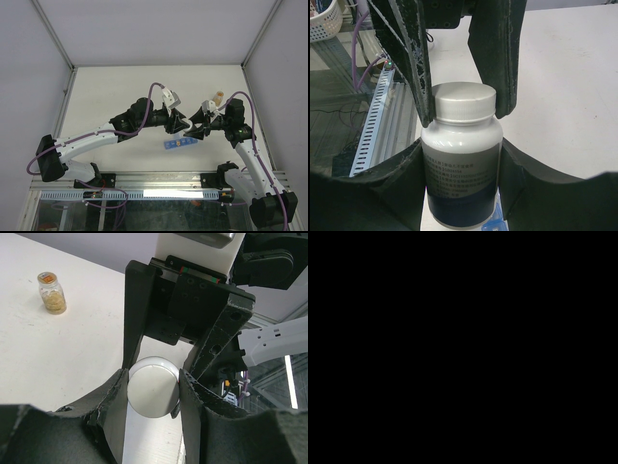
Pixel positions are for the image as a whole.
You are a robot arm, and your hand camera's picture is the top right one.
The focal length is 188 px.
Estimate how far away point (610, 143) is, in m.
0.381
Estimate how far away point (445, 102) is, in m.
0.093
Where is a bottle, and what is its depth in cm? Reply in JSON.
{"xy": [462, 175], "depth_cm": 10.2}
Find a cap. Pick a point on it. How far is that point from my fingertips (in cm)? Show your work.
Where the fingertips would meet: pixel (462, 139), depth: about 14.9 cm
Cap: pixel (465, 102), depth: about 9.1 cm
Ahead = object depth - fingertip depth = 9.1 - 14.9 = -5.8 cm
Right of the fingertips: about 0.2 cm
Down from the fingertips: about -2.5 cm
Distance = sqrt(ahead^2 + right^2 + down^2) = sqrt((-5.8)^2 + 0.2^2 + (-2.5)^2) = 6.3 cm
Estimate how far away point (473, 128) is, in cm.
9.9
